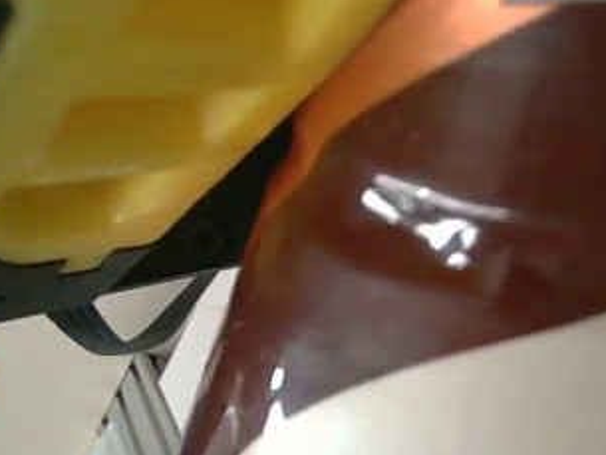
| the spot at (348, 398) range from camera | 1.8 inches. |
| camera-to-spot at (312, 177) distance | 1.9 inches. |
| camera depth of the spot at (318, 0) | 1.5 inches. |
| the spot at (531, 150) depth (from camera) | 1.6 inches. |
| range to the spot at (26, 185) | 1.8 inches. |
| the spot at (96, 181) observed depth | 2.1 inches. |
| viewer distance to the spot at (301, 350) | 1.9 inches. |
